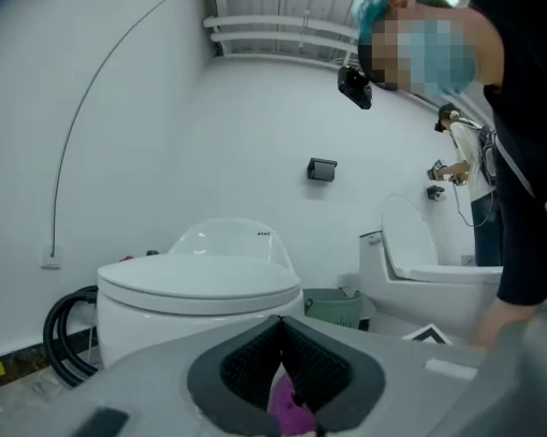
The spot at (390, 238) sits 620 mm from the camera.
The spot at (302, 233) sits 979 mm from the camera.
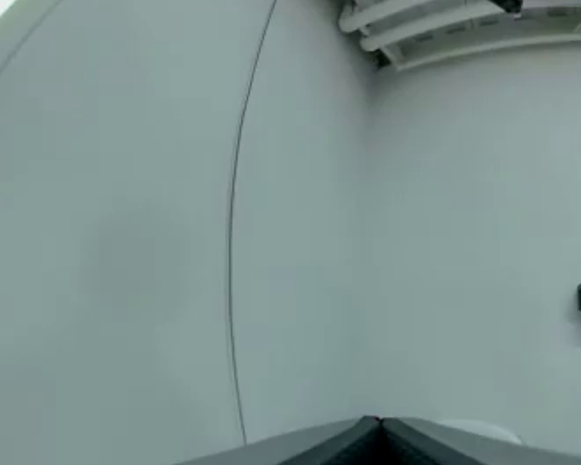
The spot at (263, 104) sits 990 mm from the camera.
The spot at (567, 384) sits 498 mm from the camera.
